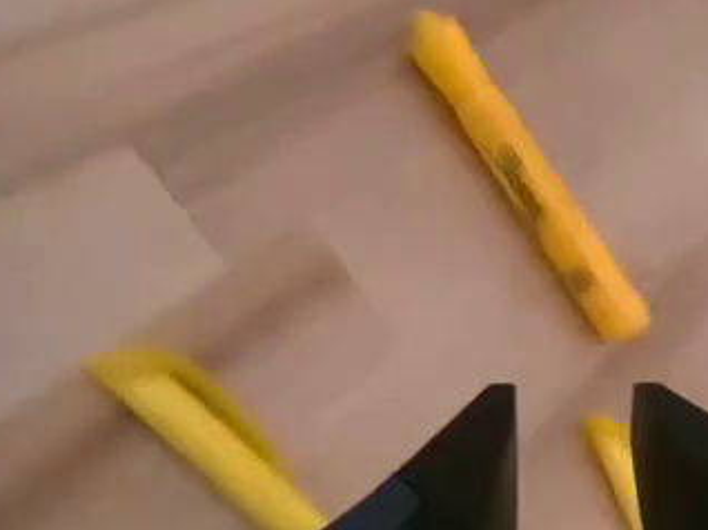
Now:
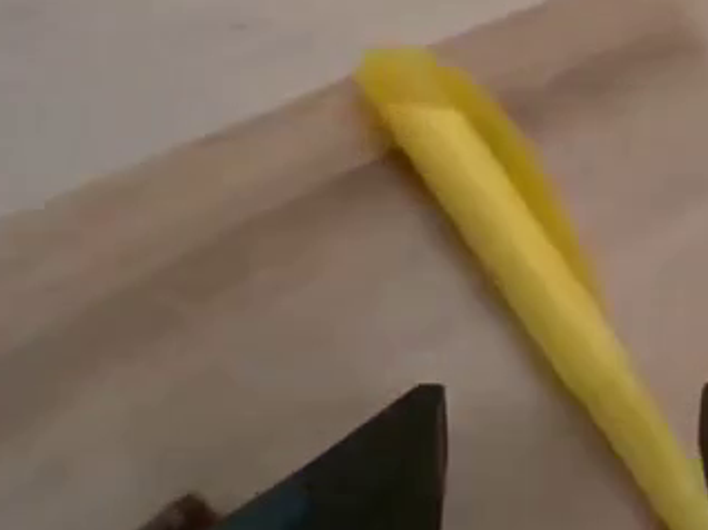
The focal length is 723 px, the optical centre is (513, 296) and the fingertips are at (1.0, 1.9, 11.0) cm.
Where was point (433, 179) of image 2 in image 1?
[156, 425]
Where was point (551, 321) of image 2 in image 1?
[257, 506]
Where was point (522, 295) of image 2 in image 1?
[234, 491]
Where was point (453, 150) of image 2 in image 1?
[165, 407]
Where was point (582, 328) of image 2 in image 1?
[281, 507]
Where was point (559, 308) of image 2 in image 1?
[261, 495]
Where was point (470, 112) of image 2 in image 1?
[175, 375]
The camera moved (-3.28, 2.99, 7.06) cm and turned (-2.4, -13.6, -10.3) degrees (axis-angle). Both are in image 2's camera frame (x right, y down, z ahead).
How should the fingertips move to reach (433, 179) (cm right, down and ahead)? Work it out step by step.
Same point in image 1: (156, 425)
Lens distortion: small
Corrected for the turn = (156, 425) rotated by (2.4, 13.6, 10.3) degrees = (338, 339)
Shift in y = 339 − 179 = 160 px
Pixels from centre = 339 − 296 = 43 px
Depth = (focal length × move down − pixels from centre × move ahead) / shift = (723 × 2.99 − 43 × 7.06) / 160 = (2161.77 − 303.58) / 160 = 1858.19 / 160 = 11.6 cm
Right of the camera = (x − centre x) × depth / focal length = (433 − 513) × 11.6 / 723 = -1.3 cm
Down from the camera = (y − centre y) × depth / focal length = (179 − 296) × 11.6 / 723 = -1.9 cm
Offset = (right, down, depth) − fingertips = (-1.3, -1.9, 11.6) − (1.0, 1.9, 11.0) = (-2.3, -3.8, 0.6) cm
Is that point where the fingertips would close? no
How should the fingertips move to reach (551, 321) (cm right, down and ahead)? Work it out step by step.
Same point in image 1: (257, 506)
Lens distortion: small
Corrected for the turn = (257, 506) rotated by (2.4, 13.6, 10.3) degrees = (411, 432)
Shift in x = 411 − 551 = -140 px
Pixels from centre = 411 − 513 = -102 px
Depth = (focal length × move right − pixels from centre × move ahead) / shift = (723 × (-3.28) − (-102) × 7.06) / (-140) = (-2371.44 − (-720.12)) / (-140) = -1651.32 / (-140) = 11.8 cm
Right of the camera = (x − centre x) × depth / focal length = (551 − 513) × 11.8 / 723 = 0.6 cm
Down from the camera = (y − centre y) × depth / focal length = (321 − 296) × 11.8 / 723 = 0.4 cm
Offset = (right, down, depth) − fingertips = (0.6, 0.4, 11.8) − (1.0, 1.9, 11.0) = (-0.4, -1.5, 0.8) cm
Is that point where the fingertips would close? maybe
